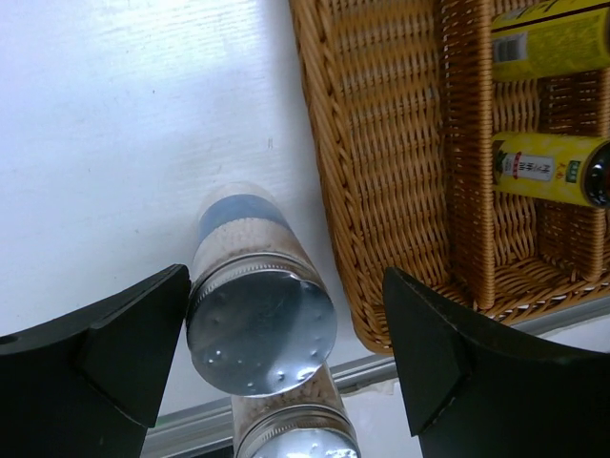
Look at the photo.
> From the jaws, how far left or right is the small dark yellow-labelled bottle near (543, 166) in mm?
right by 151
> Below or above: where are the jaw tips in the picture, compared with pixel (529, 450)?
above
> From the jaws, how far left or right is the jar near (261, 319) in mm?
left by 7
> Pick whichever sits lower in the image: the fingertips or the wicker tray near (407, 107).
the fingertips
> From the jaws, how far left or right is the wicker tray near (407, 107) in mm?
right by 83
